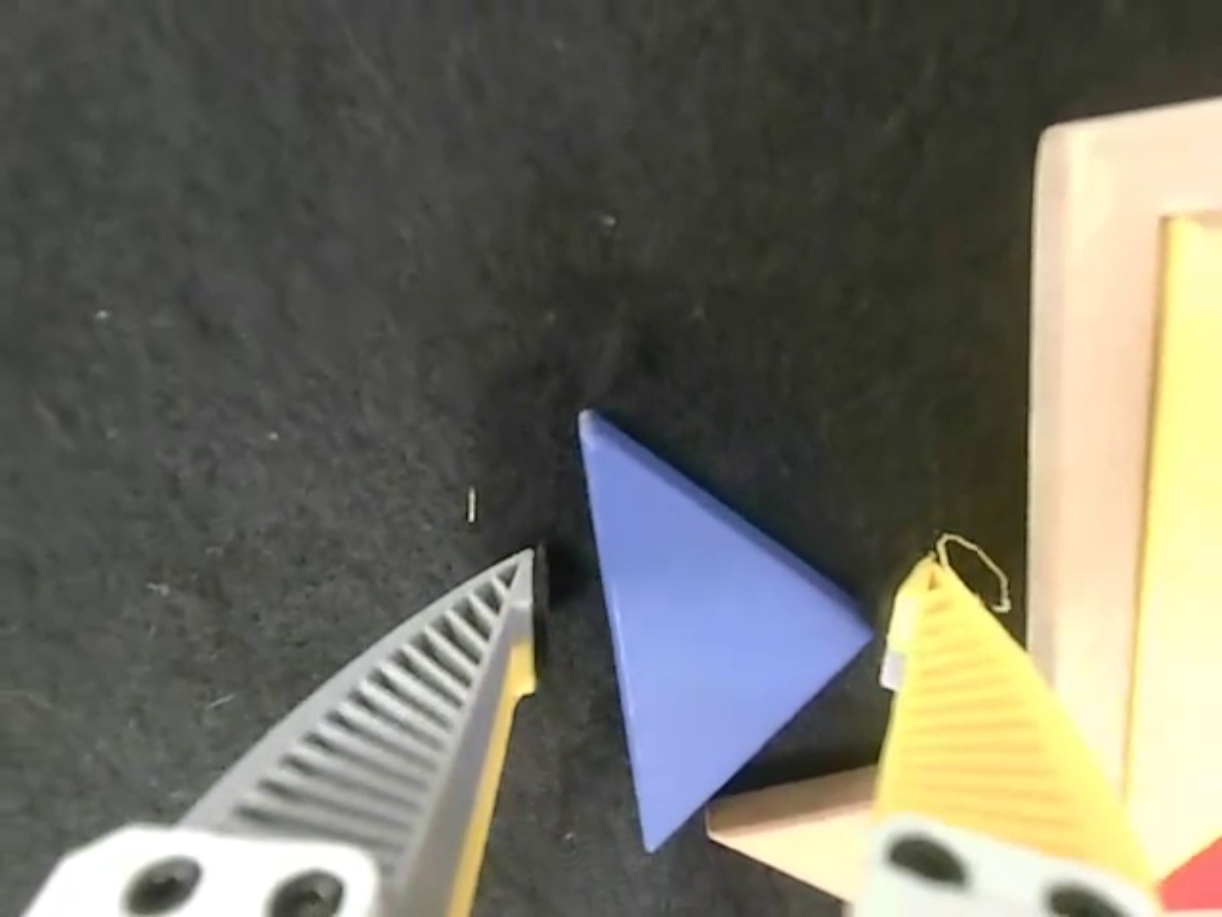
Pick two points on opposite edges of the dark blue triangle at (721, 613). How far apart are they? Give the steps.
Actual size ~ 3.4 cm
Opposite edges: (610, 631), (844, 594)
Size in the image = sqrt((844 - 610)**2 + (631 - 594)**2) = 237 px
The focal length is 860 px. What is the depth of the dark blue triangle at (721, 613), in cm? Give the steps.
Depth = focal length * actual size / size in the image = 860 * 3.4 / 237 = 12.3 cm
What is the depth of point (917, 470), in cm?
12.0
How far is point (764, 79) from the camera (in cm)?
10.5
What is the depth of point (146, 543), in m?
0.130
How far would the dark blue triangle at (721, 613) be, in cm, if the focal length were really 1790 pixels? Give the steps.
Depth = focal length * actual size / size in the image = 1790 * 3.4 / 237 = 25.7 cm
